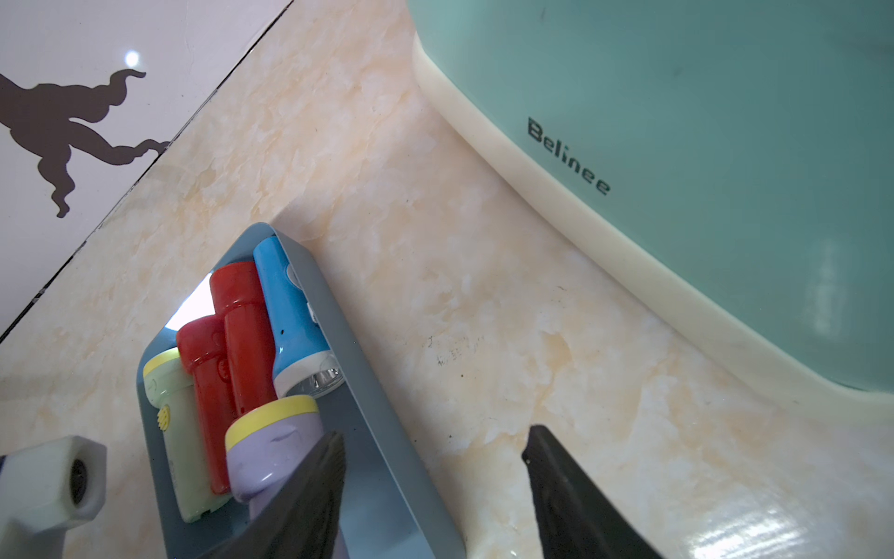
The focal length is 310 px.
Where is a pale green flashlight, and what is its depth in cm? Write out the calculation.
Location: (178, 449)
Endpoints: (156, 355), (208, 512)
Size in pixels = sqrt((208 - 156)**2 + (512 - 355)**2) = 165 px
Physical size ~ 12.4 cm
Distance from the camera = focal length * physical size / size in pixels = 310 * 12.4 / 165 = 23.3 cm
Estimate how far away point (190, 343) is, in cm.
24.9
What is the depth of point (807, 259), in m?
0.078
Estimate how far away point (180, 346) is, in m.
0.252
